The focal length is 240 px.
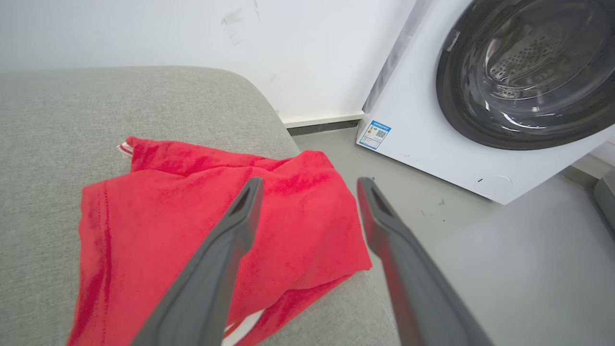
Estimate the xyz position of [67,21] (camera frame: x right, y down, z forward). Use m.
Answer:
(-0.407, -0.251, 0.374)

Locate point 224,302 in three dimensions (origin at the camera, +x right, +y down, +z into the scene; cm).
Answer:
(-2.3, 3.8, 6.4)

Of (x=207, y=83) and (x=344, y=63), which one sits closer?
(x=207, y=83)

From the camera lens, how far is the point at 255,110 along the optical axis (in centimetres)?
33.7

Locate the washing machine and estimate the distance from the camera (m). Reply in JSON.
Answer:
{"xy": [432, 144], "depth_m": 0.832}

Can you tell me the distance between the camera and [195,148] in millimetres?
215

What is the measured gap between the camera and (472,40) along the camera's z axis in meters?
0.56

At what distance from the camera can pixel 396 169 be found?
37.55 inches

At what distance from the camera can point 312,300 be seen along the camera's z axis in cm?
18.9

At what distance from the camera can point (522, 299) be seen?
74.6 cm

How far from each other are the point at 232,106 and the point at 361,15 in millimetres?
506

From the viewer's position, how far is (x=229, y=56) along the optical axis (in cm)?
55.1

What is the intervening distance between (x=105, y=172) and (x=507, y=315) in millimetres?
1040

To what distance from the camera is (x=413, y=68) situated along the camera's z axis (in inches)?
26.25

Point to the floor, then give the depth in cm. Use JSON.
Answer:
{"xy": [504, 264], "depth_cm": 82.3}

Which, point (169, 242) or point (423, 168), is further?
point (423, 168)

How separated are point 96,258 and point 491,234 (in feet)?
3.78

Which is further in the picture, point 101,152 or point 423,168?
point 423,168

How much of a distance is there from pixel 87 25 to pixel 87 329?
1.674 ft
